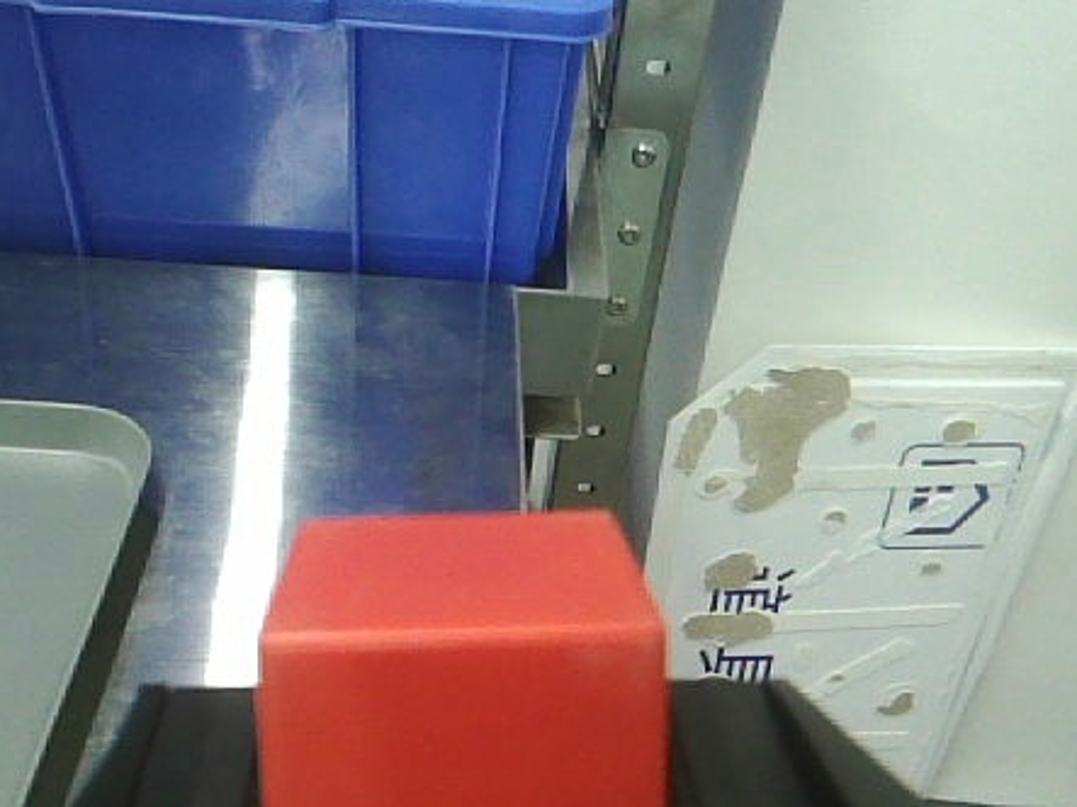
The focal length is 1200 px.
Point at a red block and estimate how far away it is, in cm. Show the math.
Position in the image: (465, 696)
Edge pixels: (262, 760), (668, 748)
Span in pixels = √((668 - 262)² + (760 - 748)²) = 406 px
Actual span ≈ 3.3 cm
Depth = focal length · actual span / span in pixels = 1200 · 3.3 / 406 = 9.8 cm
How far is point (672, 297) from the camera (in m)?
0.918
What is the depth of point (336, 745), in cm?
9.6
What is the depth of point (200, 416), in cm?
47.6
